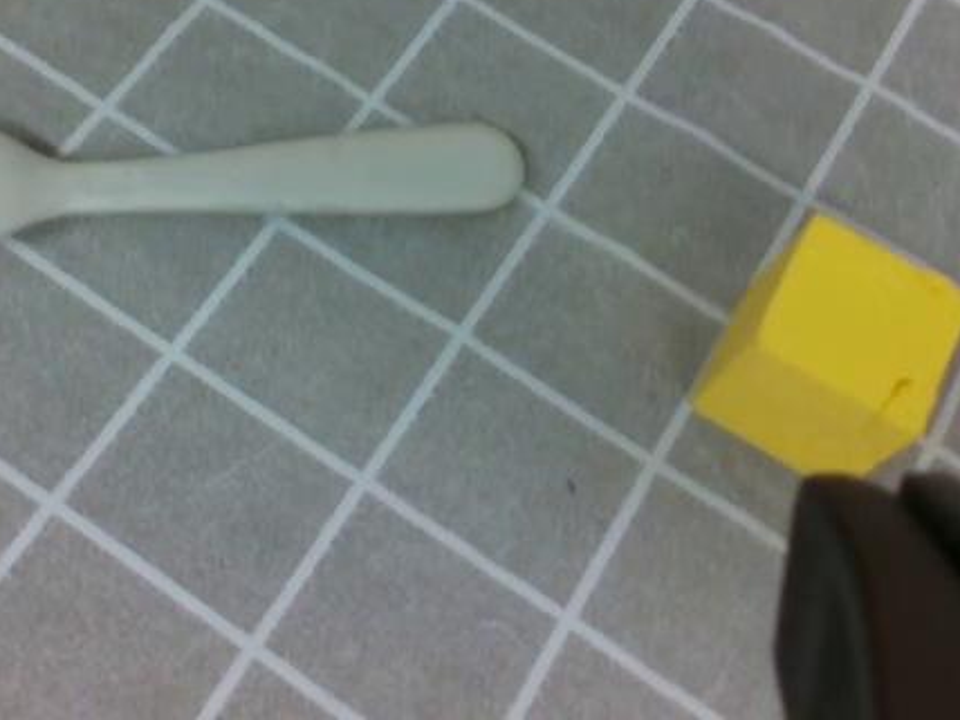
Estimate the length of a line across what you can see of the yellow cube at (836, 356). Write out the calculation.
Physical span ≈ 4.9 cm
Edge pixels: (781, 463), (891, 252)
Span in pixels = √((891 - 781)² + (463 - 252)²) = 238 px
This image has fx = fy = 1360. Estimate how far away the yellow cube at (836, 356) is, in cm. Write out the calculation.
Depth = focal length × physical span / span in pixels = 1360 × 4.9 / 238 = 28.0 cm
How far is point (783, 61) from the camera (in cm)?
33.3
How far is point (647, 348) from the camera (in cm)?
29.4
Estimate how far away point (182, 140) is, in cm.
30.2
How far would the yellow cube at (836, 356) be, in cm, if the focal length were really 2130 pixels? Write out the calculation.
Depth = focal length × physical span / span in pixels = 2130 × 4.9 / 238 = 43.9 cm
